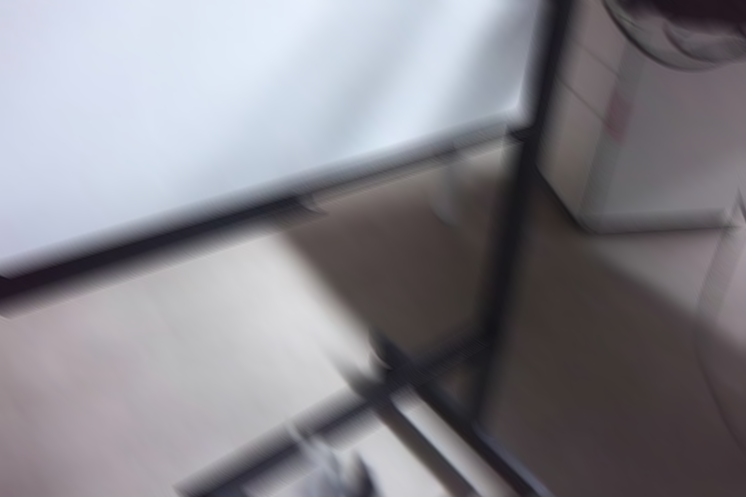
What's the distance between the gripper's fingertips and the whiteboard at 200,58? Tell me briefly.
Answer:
roughly 416 millimetres
